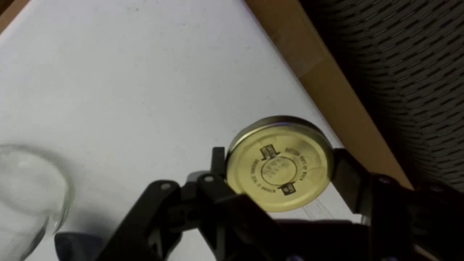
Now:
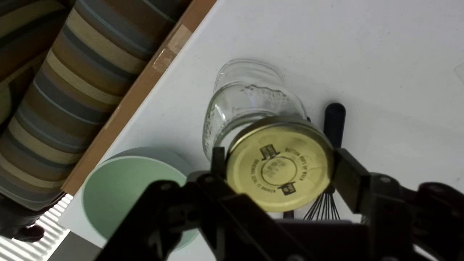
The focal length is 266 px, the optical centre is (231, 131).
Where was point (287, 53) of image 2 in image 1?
[78, 143]
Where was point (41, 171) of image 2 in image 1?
out of view
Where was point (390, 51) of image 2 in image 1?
hidden
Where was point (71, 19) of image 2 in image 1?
out of view
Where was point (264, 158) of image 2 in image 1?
moved
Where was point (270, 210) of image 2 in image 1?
moved
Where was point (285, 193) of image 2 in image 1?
moved
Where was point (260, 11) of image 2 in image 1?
[33, 82]
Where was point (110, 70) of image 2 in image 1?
out of view
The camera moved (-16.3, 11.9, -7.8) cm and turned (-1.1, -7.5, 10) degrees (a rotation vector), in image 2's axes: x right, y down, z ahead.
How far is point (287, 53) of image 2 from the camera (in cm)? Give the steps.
Match in image 1: (78, 143)
Lens distortion: small
Without the rotation = (78, 143) rotated by (1.1, 7.5, -10) degrees = (125, 159)
Shift in x = 125 − 287 = -162 px
Pixels from centre = 125 − 231 = -106 px
Depth = (focal length × move right − pixels from centre × move ahead) / shift = (266 × (-16.3) − (-106) × (-7.8)) / (-162) = (-4335.8 − 826.8) / (-162) = -5162.6 / (-162) = 31.9 cm
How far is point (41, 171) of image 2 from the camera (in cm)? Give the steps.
Match in image 1: out of view, so can't triangulate
Depth ≈ 45.1 cm
